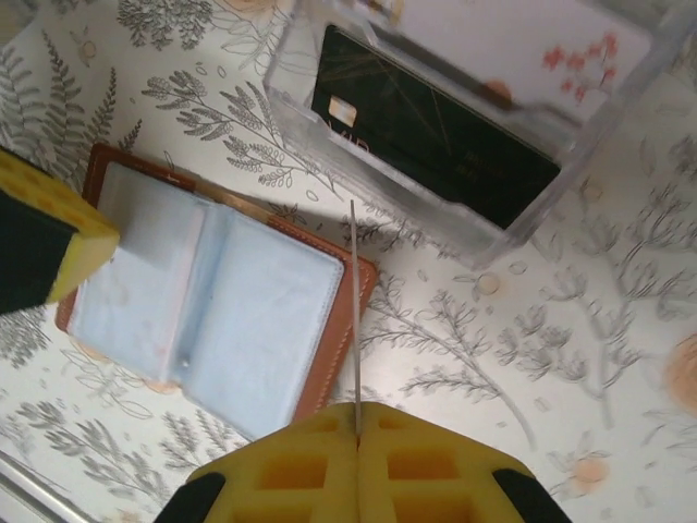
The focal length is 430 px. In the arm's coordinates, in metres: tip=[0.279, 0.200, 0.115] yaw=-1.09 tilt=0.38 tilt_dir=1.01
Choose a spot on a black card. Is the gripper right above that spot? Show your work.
Black card: pixel (436, 120)
Where the gripper would land: (398, 315)
Gap right in the picture: about 0.016 m
Gap up in the picture: about 0.076 m
Picture right, in the arm's axes = (cos(yaw), sin(yaw)) = (cos(-1.09), sin(-1.09)) = (0.462, -0.887)
Picture up, in the arm's axes = (-sin(yaw), cos(yaw)) = (0.887, 0.462)
Move = gap right * picture right + gap up * picture up = 0.016 * (0.462, -0.887) + 0.076 * (0.887, 0.462) = (0.075, 0.021) m
New position = tip + move = (0.279, 0.200) + (0.075, 0.021) = (0.354, 0.221) m
Length of the move = sqrt(0.075^2 + 0.021^2) = 0.078 m
Lined up (within 0.02 m)? 0.078 >= 0.02, so no
